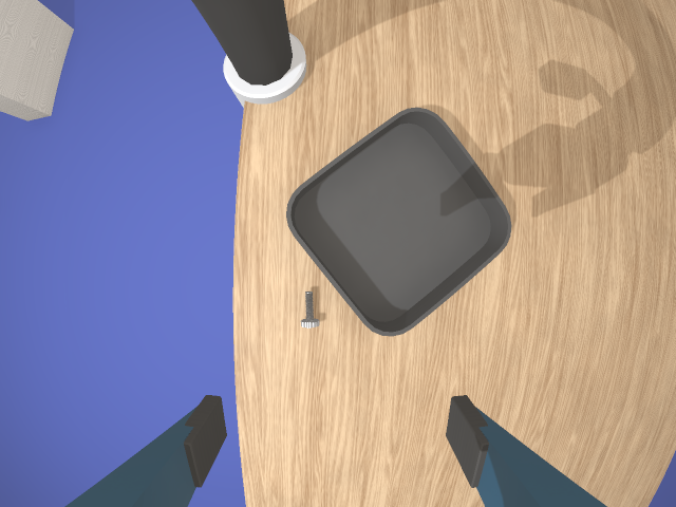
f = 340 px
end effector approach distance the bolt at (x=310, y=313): 228 millimetres
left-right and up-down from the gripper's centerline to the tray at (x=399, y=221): 66 millimetres to the right, 73 millimetres up
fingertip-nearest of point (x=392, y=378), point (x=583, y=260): point (x=392, y=378)
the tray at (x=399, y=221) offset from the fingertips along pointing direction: 244 millimetres
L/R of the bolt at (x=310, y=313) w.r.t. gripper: left
